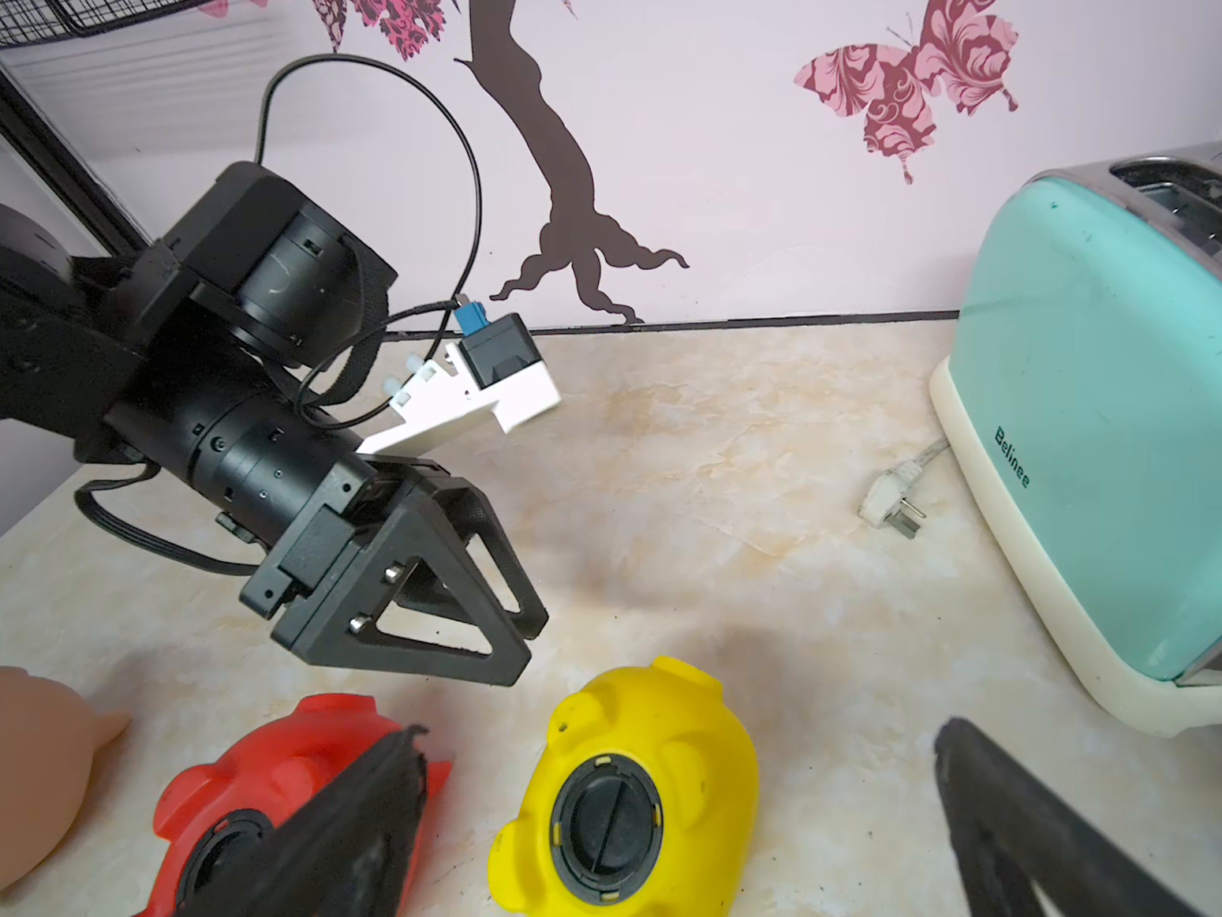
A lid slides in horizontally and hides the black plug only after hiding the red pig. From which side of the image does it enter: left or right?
left
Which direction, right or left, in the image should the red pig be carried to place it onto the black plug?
right
